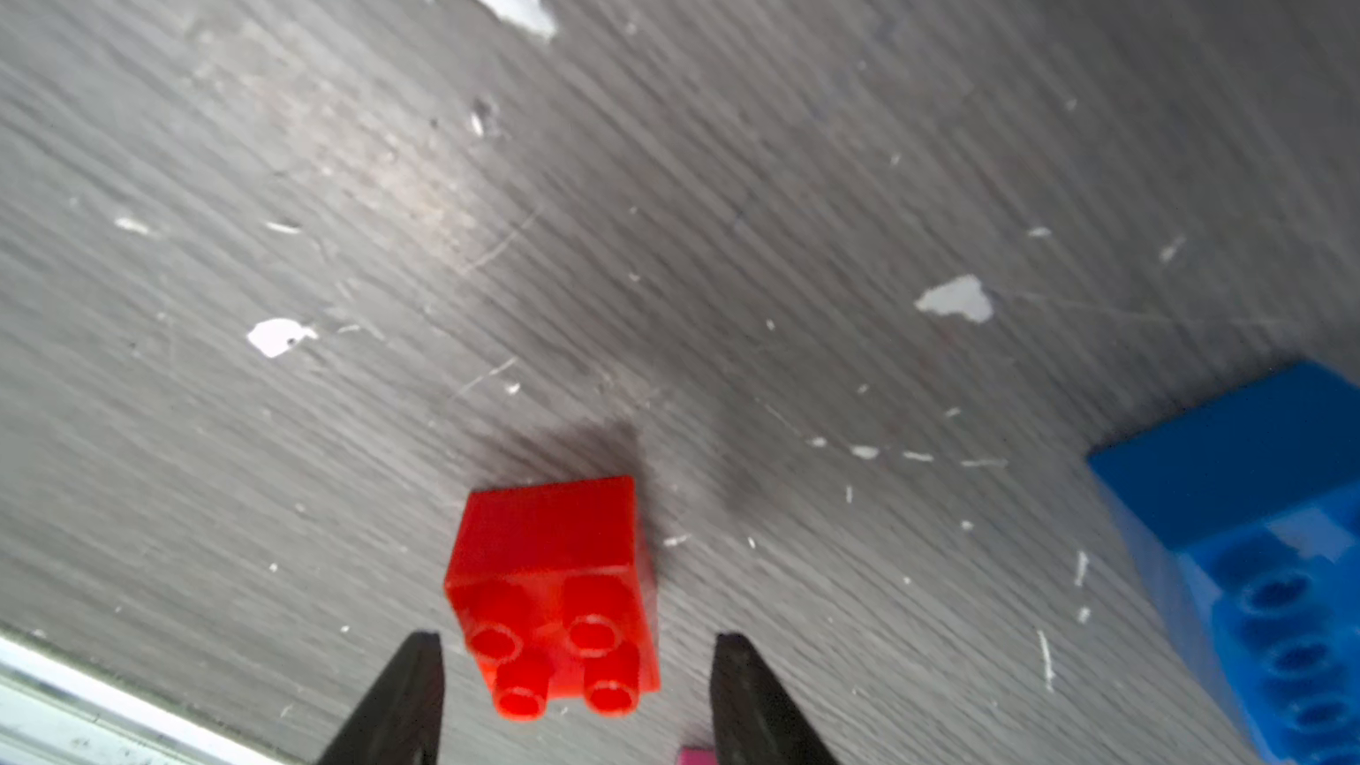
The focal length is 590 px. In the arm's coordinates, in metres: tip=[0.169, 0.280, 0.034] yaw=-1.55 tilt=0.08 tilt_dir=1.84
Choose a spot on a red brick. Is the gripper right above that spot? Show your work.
Red brick: pixel (555, 559)
Going straight down, the gripper lands at: (603, 652)
Gap right in the picture ≈ -0.009 m
Gap up in the picture ≈ 0.013 m
Picture right, in the arm's axes = (cos(yaw), sin(yaw)) = (cos(-1.55), sin(-1.55)) = (0.021, -1.000)
Picture up, in the arm's axes = (-sin(yaw), cos(yaw)) = (1.000, 0.021)
Move = gap right × picture right + gap up × picture up = -0.009 × (0.021, -1.000) + 0.013 × (1.000, 0.021) = (0.013, 0.009) m
Target = tip + move = (0.169, 0.280) + (0.013, 0.009) = (0.182, 0.289) m
Length of the move = √(0.013² + 0.009²) = 0.016 m
Lined up (within 0.02 m)? 0.016 < 0.02, so yes
